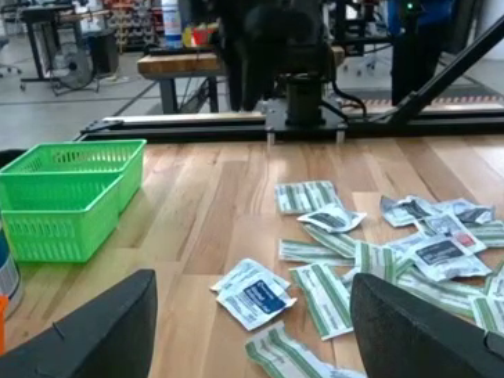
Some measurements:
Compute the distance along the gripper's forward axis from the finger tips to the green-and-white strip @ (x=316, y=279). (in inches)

10 in

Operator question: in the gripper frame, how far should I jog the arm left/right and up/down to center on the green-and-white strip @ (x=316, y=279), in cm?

right 7 cm, then down 12 cm

